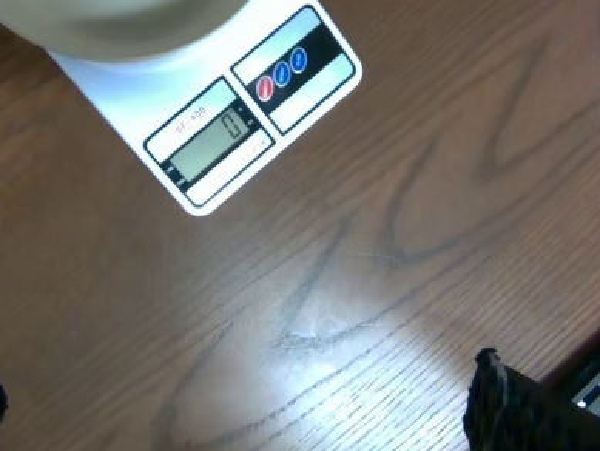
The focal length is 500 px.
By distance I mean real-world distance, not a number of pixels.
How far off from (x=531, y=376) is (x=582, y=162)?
0.536 feet

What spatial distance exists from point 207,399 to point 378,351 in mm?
126

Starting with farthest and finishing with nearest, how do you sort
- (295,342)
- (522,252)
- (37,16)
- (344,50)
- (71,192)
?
(522,252), (295,342), (344,50), (71,192), (37,16)

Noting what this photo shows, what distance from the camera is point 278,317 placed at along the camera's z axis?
0.351 meters

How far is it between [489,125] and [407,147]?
0.211 feet

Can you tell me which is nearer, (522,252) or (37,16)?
(37,16)

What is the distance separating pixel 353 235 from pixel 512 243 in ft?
0.399

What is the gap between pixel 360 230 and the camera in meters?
0.360

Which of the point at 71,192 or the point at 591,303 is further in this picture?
the point at 591,303

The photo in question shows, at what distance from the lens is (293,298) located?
0.352 metres

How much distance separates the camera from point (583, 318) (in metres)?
0.407

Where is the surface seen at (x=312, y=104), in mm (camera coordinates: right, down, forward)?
(7, -80, 331)

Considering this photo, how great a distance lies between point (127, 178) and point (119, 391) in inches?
5.65

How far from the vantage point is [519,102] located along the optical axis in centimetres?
38.2

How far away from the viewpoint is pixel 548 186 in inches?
15.43

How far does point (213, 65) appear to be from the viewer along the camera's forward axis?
308 mm

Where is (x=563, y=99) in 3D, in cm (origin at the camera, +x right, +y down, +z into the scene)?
(19.2, -9.3, 39.0)

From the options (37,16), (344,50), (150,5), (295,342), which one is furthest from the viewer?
(295,342)

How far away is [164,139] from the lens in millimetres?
305

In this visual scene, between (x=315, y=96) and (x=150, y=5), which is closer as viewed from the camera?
(x=150, y=5)

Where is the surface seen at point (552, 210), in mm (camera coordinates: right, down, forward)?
(185, -11, 394)

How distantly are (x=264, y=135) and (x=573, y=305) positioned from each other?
268 mm

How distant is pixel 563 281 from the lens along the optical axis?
400mm
